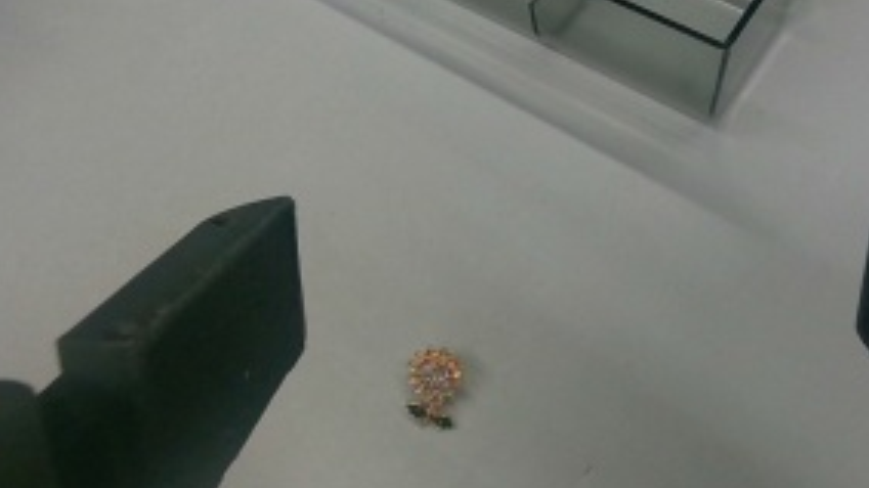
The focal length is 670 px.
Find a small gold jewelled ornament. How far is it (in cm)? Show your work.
Pixel: (434, 379)
Edges: (436, 348), (436, 425)
Size in the image = 425 - 348 = 77 px
Real size ≈ 2.0 cm
Distance = focal length × real size / size in the image = 670 × 2.0 / 77 = 17.4 cm
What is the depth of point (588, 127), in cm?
20.9
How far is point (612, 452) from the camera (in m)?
0.17
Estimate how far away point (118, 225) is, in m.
0.21
